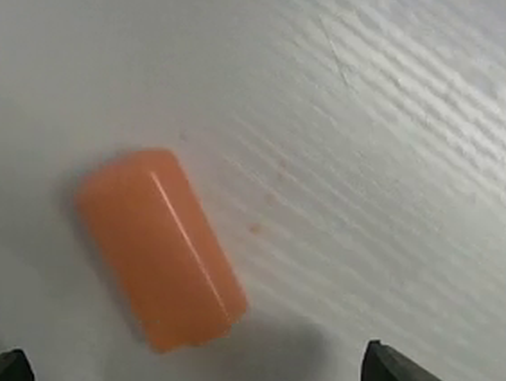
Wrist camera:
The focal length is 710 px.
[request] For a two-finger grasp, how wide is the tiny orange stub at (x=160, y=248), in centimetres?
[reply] 2.5 cm.
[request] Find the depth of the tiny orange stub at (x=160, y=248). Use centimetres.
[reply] 15.4 cm.
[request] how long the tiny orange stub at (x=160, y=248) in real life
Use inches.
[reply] 1.8 in.
